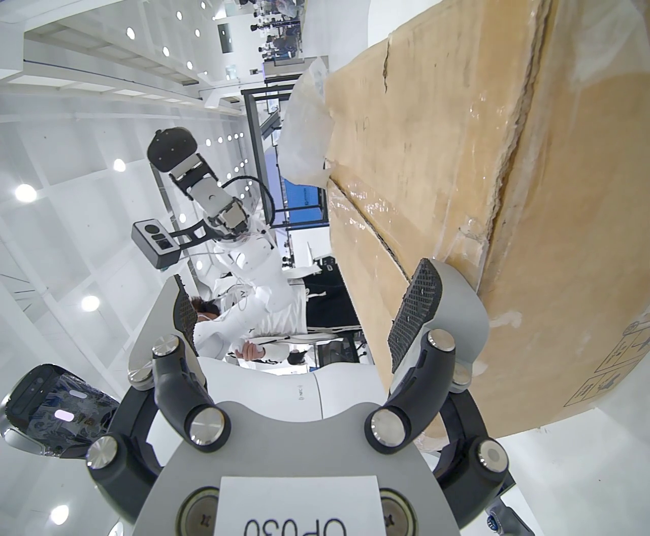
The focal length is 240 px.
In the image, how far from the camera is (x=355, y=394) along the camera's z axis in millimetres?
495

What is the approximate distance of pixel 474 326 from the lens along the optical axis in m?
0.077

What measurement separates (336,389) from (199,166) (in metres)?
0.490

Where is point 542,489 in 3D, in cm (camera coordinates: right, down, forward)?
(23.4, 23.3, 20.1)

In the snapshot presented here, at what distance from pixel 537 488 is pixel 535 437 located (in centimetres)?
5.9

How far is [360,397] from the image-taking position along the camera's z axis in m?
0.486

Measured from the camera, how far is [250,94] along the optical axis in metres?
1.232

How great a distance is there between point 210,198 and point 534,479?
501mm

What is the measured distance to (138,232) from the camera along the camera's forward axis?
12.74 inches

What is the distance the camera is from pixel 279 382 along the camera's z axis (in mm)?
558

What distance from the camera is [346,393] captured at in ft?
1.637

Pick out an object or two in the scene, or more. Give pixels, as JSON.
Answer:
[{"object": "box", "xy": [457, 126]}]

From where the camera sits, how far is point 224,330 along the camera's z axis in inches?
28.45

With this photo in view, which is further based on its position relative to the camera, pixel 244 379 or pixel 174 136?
pixel 244 379

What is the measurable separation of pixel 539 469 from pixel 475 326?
29.2cm

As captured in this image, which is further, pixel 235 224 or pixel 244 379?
pixel 244 379

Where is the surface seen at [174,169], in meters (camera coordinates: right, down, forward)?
(-0.175, -0.113, 0.305)
